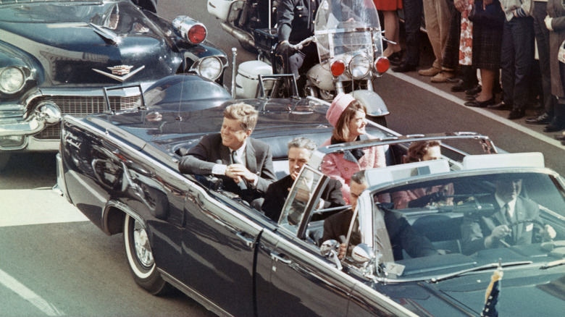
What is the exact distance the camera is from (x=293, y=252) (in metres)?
8.37

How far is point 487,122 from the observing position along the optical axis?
2027 centimetres

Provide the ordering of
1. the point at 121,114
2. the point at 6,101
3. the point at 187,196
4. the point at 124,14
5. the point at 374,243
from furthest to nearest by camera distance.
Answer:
the point at 124,14 → the point at 6,101 → the point at 121,114 → the point at 187,196 → the point at 374,243

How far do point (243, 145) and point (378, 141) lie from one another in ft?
6.26

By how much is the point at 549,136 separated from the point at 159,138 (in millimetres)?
8840

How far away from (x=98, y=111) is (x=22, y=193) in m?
1.26

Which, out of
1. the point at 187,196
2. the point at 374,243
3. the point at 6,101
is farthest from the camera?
the point at 6,101

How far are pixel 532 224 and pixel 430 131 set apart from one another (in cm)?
1123

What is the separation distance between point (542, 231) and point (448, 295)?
4.60 feet

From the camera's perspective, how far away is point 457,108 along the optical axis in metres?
21.4

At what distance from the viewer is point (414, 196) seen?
8.04 meters

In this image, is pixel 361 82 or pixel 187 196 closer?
pixel 187 196

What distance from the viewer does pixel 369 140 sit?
9031 mm

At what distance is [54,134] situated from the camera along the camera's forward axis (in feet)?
52.0

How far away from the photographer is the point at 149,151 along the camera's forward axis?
1084 centimetres

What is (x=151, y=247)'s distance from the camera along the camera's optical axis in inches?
420

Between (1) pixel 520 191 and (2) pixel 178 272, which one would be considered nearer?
(1) pixel 520 191

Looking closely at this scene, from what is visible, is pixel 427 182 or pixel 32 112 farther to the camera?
pixel 32 112

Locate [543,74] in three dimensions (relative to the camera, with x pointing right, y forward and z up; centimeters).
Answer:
(319, 1959, 103)

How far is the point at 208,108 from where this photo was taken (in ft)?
42.6

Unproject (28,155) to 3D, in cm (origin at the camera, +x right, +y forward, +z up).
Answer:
(-283, 1789, 3)

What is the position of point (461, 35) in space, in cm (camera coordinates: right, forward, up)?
(245, 2202, 168)

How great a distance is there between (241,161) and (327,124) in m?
1.60
